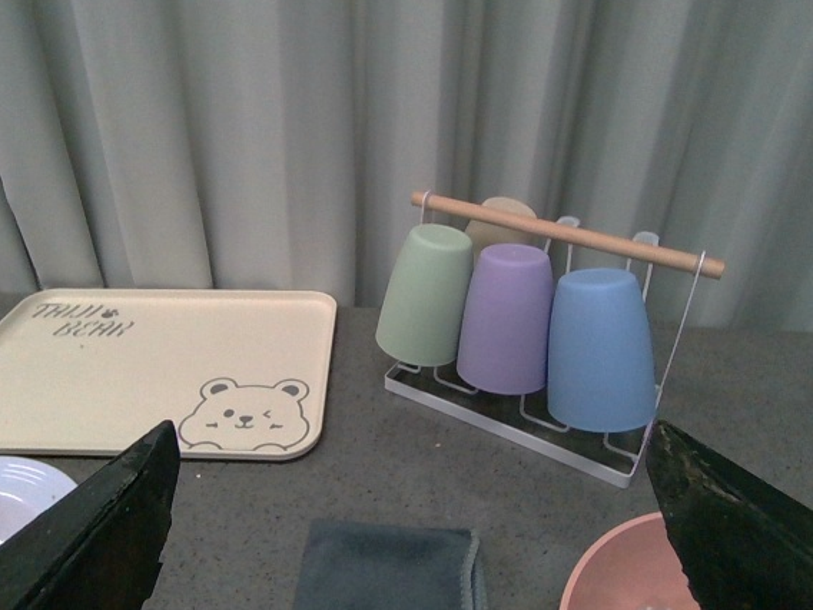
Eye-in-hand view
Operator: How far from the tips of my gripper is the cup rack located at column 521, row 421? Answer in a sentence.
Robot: The straight-line distance between the gripper tips and the cup rack located at column 521, row 421 is 42.1 cm.
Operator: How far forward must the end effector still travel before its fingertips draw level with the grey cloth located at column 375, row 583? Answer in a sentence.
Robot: The fingertips would draw level with the grey cloth located at column 375, row 583 after a forward move of 15.1 cm.
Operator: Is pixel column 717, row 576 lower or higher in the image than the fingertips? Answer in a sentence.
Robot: In the image, pixel column 717, row 576 appears lower than the fingertips.
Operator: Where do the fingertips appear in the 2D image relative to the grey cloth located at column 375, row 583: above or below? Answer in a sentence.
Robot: In the 2D image, the fingertips are above the grey cloth located at column 375, row 583.
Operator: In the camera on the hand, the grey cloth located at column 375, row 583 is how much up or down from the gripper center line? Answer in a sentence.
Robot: Aligning the fingers with the grey cloth located at column 375, row 583, as seen in the wrist camera, takes a vertical move of 26.7 cm down.
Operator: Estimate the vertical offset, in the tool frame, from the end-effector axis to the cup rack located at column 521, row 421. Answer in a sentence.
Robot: The up/down move of the end effector in its own frame that lines it up with the cup rack located at column 521, row 421 is 26.2 cm down.
